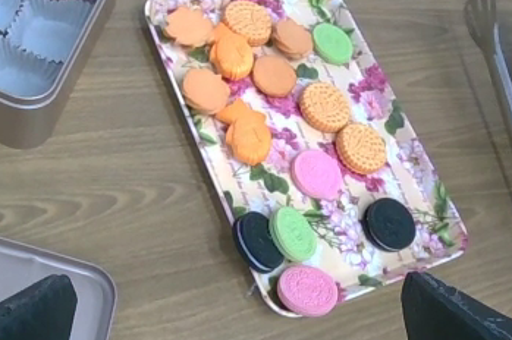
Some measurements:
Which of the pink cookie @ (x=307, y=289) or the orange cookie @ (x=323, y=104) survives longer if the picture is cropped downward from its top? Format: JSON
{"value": "the pink cookie"}

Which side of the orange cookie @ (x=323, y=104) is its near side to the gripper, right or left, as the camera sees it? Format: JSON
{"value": "left"}

